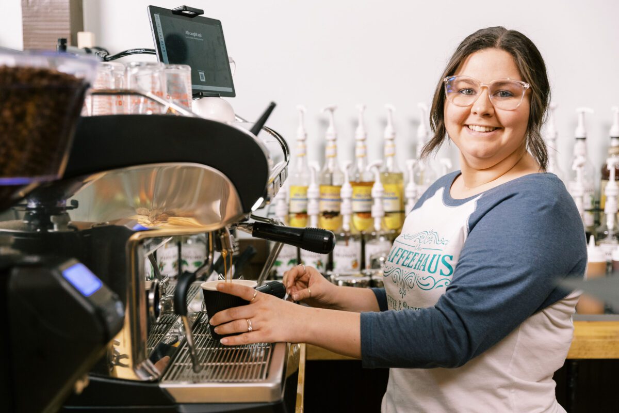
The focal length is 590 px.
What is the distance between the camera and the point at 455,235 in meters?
1.11

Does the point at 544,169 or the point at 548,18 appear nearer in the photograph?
the point at 544,169

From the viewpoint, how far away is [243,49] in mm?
2045

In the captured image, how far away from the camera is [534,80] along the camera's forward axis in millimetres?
1135

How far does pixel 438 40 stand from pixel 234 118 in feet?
3.86

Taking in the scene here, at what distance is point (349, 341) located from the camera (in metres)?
0.96

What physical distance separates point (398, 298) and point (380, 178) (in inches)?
33.4

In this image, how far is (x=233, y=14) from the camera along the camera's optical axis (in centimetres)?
202

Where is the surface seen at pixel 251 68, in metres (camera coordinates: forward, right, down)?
(2.06, -0.20, -0.48)

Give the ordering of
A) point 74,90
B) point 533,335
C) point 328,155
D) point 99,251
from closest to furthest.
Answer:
1. point 74,90
2. point 99,251
3. point 533,335
4. point 328,155

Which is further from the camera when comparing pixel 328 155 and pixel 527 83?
pixel 328 155

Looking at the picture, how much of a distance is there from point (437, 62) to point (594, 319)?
3.23 feet

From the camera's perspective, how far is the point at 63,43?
120cm

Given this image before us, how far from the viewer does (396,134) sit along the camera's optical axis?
2.07m

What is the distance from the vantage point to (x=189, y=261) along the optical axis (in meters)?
1.85

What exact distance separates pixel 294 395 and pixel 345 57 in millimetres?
1363

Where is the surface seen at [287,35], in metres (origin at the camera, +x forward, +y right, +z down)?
(2.05, -0.08, -0.59)

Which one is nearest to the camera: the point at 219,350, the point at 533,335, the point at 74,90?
the point at 74,90

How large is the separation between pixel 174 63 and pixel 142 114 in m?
0.42

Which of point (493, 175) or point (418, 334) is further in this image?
point (493, 175)

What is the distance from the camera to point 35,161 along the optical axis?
1.53ft

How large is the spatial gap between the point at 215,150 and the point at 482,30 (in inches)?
28.5

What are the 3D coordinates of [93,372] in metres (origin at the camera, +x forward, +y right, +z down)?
(0.77, -0.28, 0.22)
